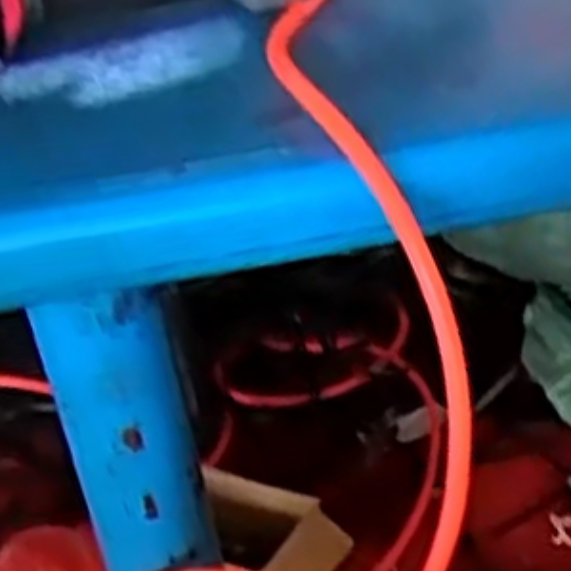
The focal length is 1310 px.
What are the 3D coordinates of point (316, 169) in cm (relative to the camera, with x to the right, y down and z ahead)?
(1.2, -4.4, 50.6)

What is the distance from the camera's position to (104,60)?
607 mm

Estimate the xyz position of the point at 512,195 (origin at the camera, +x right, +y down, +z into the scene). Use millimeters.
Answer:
(89, -35, 511)

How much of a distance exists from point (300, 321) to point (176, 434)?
0.569 meters

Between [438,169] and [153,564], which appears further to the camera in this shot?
[153,564]

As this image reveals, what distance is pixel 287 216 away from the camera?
50.0 cm

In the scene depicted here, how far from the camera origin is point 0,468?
1191 mm

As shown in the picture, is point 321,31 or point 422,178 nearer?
point 422,178

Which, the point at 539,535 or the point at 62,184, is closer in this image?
the point at 62,184

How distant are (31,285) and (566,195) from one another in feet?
0.682

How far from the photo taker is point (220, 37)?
0.604 metres

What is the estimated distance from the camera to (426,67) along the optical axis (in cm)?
64.5

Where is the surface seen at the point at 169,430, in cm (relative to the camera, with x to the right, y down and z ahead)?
(-5.5, 6.9, 62.7)

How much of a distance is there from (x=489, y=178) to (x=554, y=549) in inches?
22.86

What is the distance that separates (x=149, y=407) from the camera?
2.012 feet

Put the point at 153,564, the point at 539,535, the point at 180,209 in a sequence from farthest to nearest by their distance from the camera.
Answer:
1. the point at 539,535
2. the point at 153,564
3. the point at 180,209

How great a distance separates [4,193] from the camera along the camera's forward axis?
1.653ft

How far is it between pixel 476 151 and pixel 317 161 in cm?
6.1

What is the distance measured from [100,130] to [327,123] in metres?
0.101

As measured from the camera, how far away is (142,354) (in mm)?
597

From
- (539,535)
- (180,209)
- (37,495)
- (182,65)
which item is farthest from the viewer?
(37,495)

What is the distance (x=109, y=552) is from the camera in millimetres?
669

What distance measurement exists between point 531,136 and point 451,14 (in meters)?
0.160
